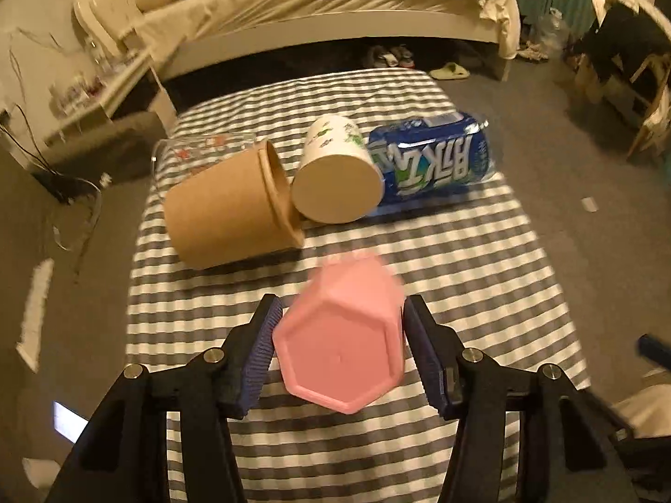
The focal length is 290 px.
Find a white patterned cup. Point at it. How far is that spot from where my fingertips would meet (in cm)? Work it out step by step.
Where the fingertips would meet: pixel (340, 303), depth ≈ 13.1 cm
White patterned cup: pixel (336, 178), depth ≈ 20.8 cm
Forward = object depth - fingertip depth = 20.8 - 13.1 = 7.7 cm
Right of the fingertips ≈ -0.3 cm
Down from the fingertips ≈ -7.2 cm
Straight-line distance = √(forward² + right² + down²) = √(7.7² + (-0.3)² + (-7.2)²) = 10.5 cm
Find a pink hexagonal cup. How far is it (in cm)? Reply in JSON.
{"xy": [341, 342], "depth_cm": 9.3}
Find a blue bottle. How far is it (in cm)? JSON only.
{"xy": [438, 162], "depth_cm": 21.0}
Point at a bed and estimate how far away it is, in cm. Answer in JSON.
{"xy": [329, 5], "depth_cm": 94.6}
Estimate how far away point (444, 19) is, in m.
1.01
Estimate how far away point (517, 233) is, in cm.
22.9
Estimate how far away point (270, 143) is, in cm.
20.1
